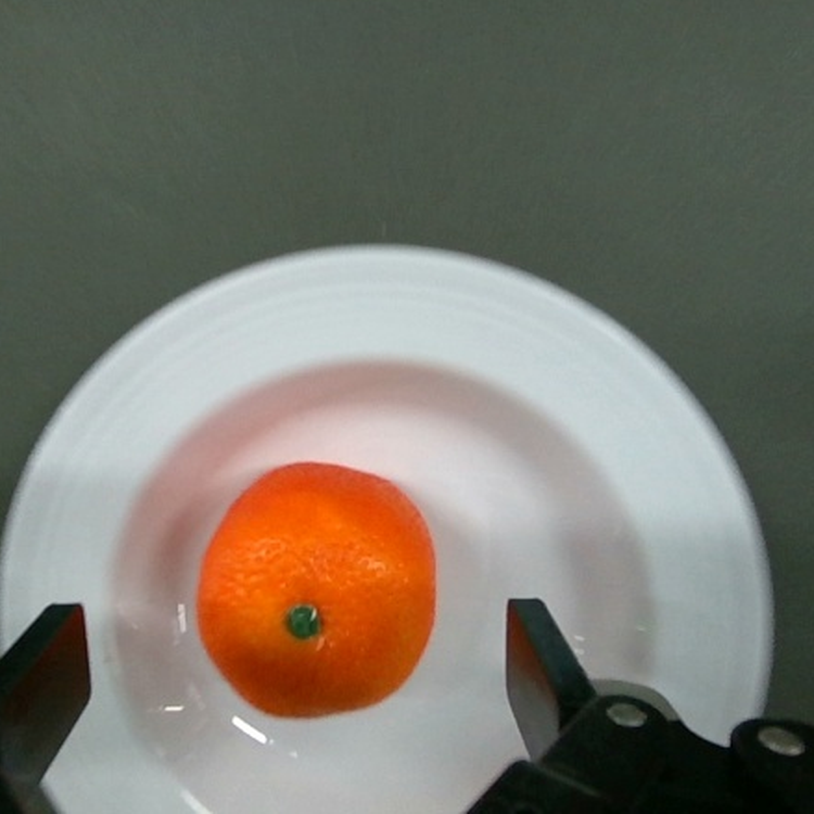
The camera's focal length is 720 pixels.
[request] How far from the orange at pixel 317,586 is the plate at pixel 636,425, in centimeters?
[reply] 9.9
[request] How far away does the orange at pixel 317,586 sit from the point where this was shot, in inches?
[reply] 6.8
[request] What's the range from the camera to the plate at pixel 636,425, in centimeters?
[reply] 19.9
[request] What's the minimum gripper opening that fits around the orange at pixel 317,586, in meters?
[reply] 0.062
